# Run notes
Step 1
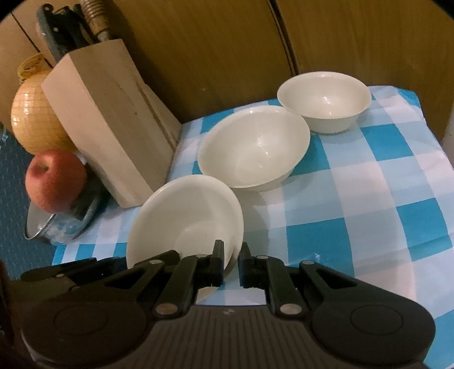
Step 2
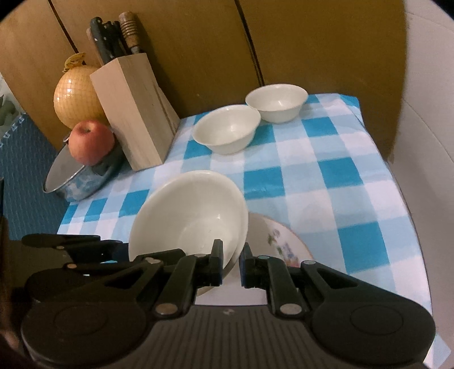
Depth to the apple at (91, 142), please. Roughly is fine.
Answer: 11 in
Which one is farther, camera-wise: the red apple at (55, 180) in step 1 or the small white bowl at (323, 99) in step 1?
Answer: the small white bowl
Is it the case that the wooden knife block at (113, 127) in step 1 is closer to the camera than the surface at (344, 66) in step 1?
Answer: yes
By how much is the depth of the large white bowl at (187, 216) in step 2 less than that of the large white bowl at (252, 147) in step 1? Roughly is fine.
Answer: 2 in
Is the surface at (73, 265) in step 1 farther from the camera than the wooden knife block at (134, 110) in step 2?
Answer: no
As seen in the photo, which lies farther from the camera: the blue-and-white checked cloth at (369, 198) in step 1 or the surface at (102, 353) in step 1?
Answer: the blue-and-white checked cloth at (369, 198) in step 1
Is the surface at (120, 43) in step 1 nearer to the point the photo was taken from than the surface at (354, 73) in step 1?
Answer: yes
